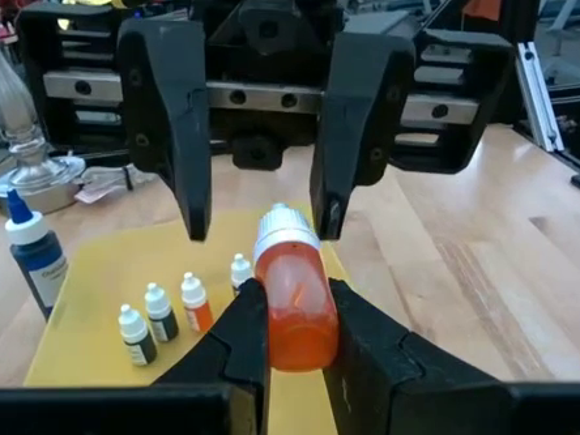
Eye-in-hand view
Q1. Pixel column 399, row 362 to pixel column 397, row 305, how far?
Options: 543 millimetres | 277 millimetres
A1. 277 millimetres

Q2. Find how much deeper pixel column 529, row 214 is than pixel column 399, row 362 in this image.
Options: 972 millimetres | 588 millimetres | 356 millimetres | 215 millimetres
A2. 356 millimetres

Q3. Please report the distance between the lens and pixel column 24, row 204.
Options: 295 millimetres | 161 millimetres | 543 millimetres | 87 millimetres
A3. 295 millimetres

Q4. Is pixel column 310, row 329 more distant from the camera than 40 millimetres?
Options: No | Yes
A4. Yes

Q5. Quick one: pixel column 285, row 422 nearer the lens than pixel column 5, row 315?
Options: Yes | No
A5. Yes

Q6. In this photo, does pixel column 397, row 305 lie less than 500 millimetres from the point the shot was taken from?
Options: Yes | No
A6. Yes

Q7. Find the distance between pixel column 5, row 315 and pixel column 285, row 422.
Options: 269 millimetres | 141 millimetres
A7. 269 millimetres

